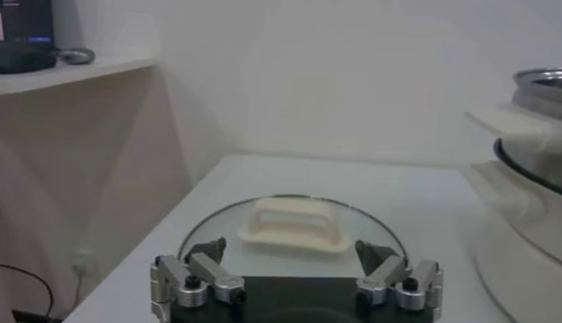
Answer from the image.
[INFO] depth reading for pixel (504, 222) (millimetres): 305
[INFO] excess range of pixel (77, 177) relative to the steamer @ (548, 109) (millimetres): 612
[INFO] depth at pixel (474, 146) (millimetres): 630
